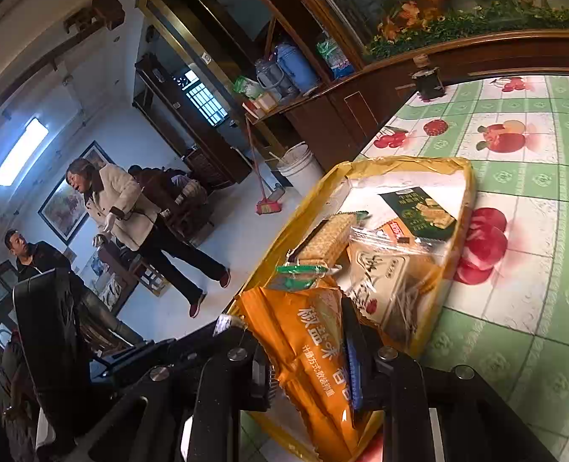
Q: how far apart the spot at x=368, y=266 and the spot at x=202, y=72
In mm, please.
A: 2371 mm
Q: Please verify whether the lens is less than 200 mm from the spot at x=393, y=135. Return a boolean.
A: false
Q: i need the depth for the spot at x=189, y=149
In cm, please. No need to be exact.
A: 411 cm
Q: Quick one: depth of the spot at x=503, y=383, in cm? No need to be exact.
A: 10 cm
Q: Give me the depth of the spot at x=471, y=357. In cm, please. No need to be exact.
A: 13 cm
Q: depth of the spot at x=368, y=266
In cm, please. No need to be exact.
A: 17 cm
